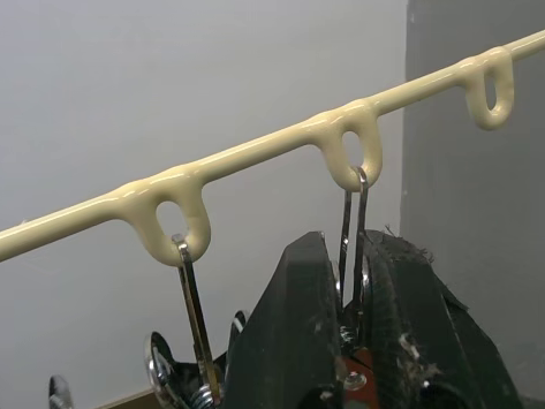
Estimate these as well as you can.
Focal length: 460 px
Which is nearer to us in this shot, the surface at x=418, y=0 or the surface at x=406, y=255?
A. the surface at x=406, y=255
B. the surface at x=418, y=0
A
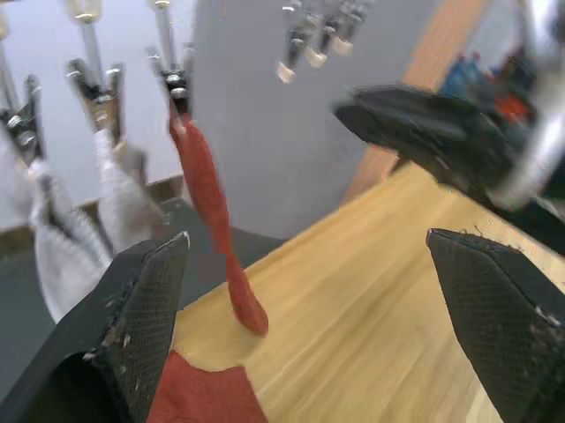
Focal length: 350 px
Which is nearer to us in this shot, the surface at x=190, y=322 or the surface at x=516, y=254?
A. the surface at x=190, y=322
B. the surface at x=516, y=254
B
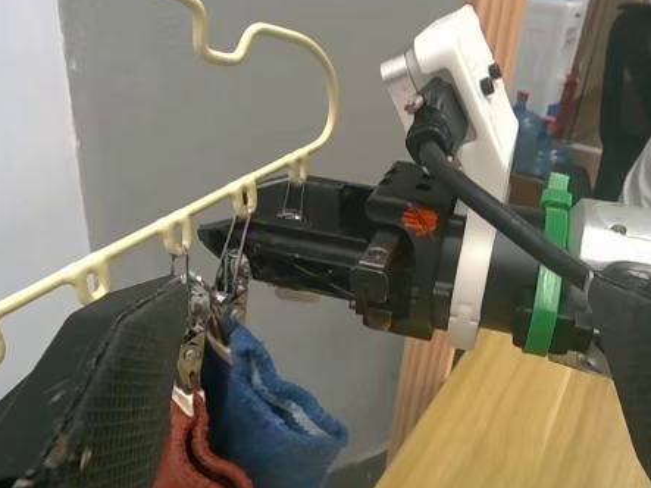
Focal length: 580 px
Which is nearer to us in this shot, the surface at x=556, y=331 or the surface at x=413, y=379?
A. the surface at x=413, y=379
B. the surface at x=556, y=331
B
